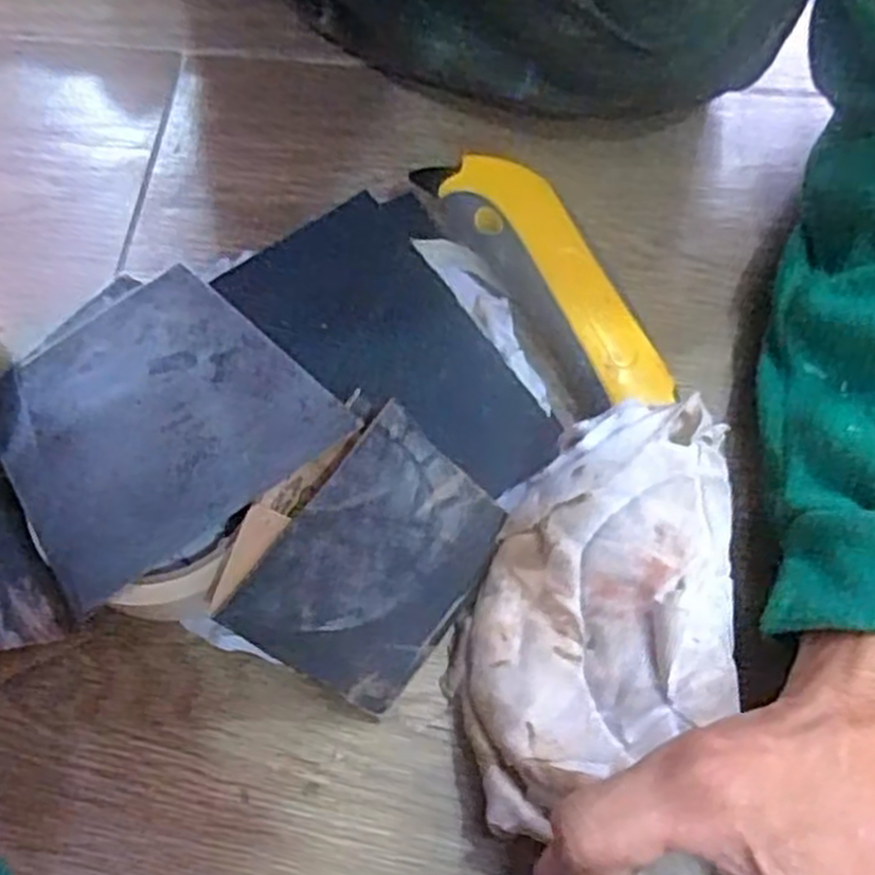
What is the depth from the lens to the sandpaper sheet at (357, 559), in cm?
27.9
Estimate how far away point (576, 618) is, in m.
0.249
